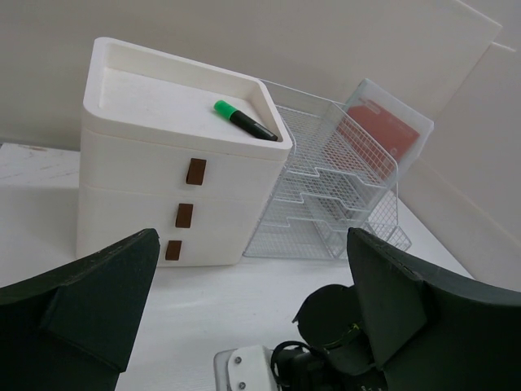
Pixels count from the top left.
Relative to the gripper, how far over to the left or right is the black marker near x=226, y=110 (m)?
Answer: 0.046 left
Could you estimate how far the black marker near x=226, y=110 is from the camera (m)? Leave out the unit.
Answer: 0.470
